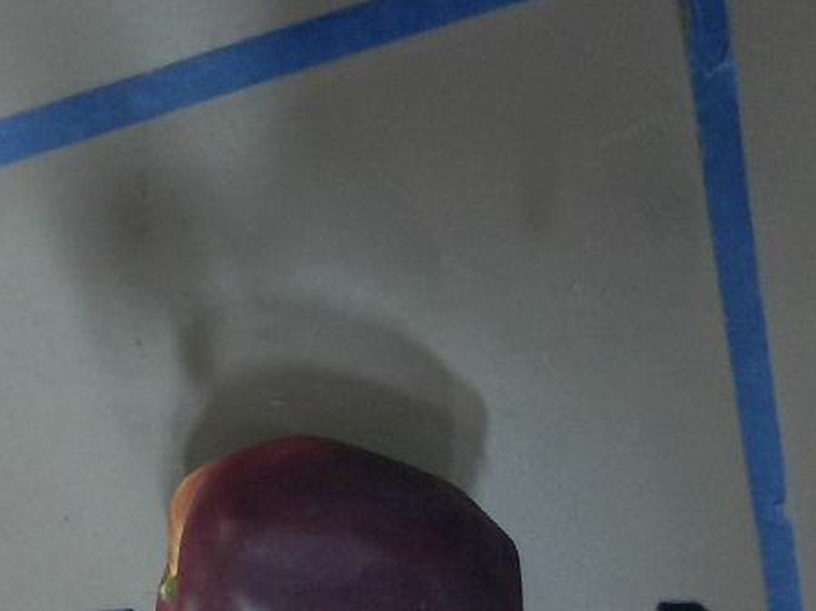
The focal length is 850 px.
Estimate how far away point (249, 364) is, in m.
0.192
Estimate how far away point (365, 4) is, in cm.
16.4
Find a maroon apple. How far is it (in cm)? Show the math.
Pixel: (343, 597)
Opposite edges: (160, 597), (520, 597)
Span in pixels = 520 − 160 = 360 px
Actual span ≈ 7.6 cm
Distance = focal length × actual span ÷ span in pixels = 850 × 7.6 ÷ 360 = 17.9 cm
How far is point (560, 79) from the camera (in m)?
0.171
